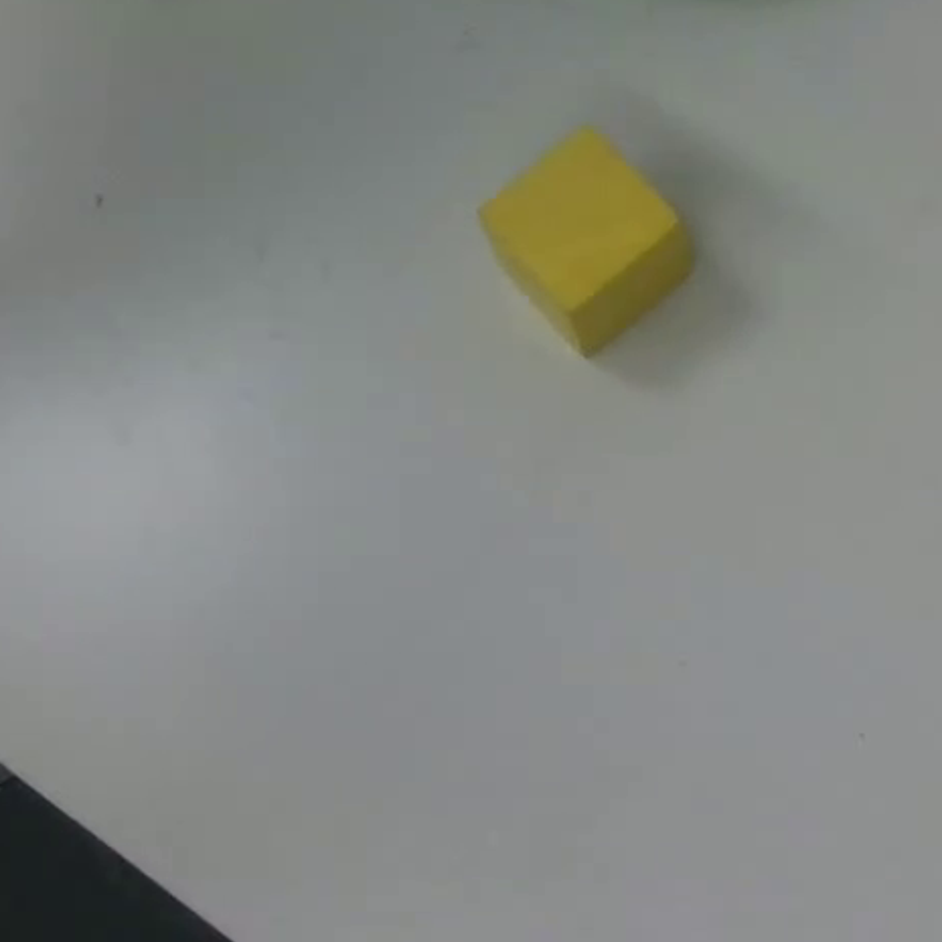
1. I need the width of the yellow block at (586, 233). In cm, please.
About 3.8 cm, judging by the image.
